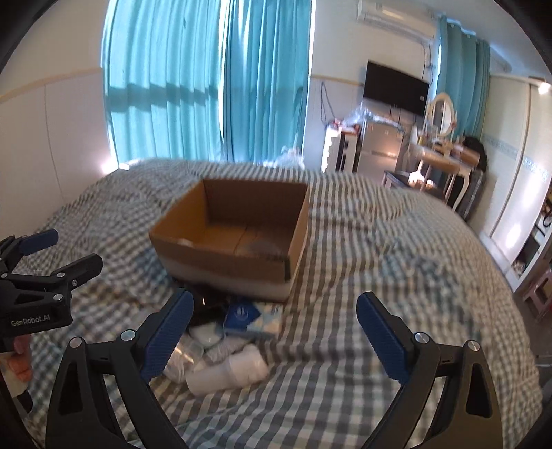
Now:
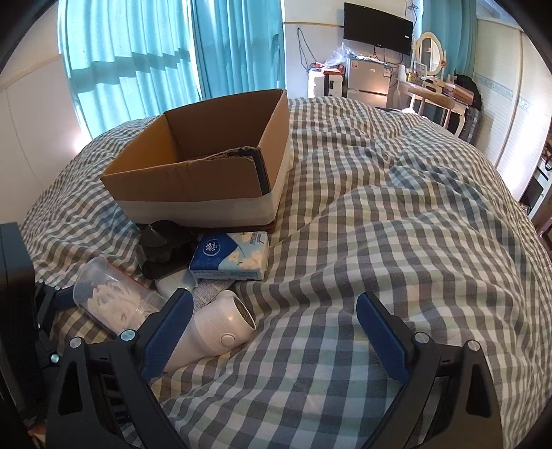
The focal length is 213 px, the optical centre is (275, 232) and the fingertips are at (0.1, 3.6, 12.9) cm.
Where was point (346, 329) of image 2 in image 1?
[331, 379]
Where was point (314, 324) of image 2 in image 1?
[312, 373]
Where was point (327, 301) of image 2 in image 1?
[321, 360]
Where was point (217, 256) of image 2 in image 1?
[246, 321]
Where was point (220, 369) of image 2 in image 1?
[243, 397]
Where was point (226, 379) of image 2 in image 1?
[251, 403]
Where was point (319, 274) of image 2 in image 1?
[318, 343]
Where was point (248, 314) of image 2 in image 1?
[266, 362]
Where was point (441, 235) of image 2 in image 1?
[408, 320]
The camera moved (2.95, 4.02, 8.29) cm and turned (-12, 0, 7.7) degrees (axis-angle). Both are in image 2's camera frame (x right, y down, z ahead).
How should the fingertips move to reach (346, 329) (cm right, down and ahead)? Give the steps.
Match in image 1: (331, 379)
Lens distortion: too large to triangulate
Depth ≈ 11.6 cm
Right of the camera ≈ 4.3 cm
Down from the camera ≈ 6.0 cm
From the fingertips = (right, down, depth) − fingertips = (4.3, 6.0, 11.6) − (0.1, 3.6, 12.9) = (4.2, 2.4, -1.3) cm
Is that point where the fingertips would close? no
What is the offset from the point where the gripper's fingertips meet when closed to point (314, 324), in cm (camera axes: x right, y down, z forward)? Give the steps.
Match in image 1: (312, 373)
Lens distortion: too large to triangulate
Depth ≈ 13.0 cm
Right of the camera ≈ 2.6 cm
Down from the camera ≈ 6.1 cm
From the fingertips = (right, down, depth) − fingertips = (2.6, 6.1, 13.0) − (0.1, 3.6, 12.9) = (2.5, 2.5, 0.1) cm
Is that point where the fingertips would close? no
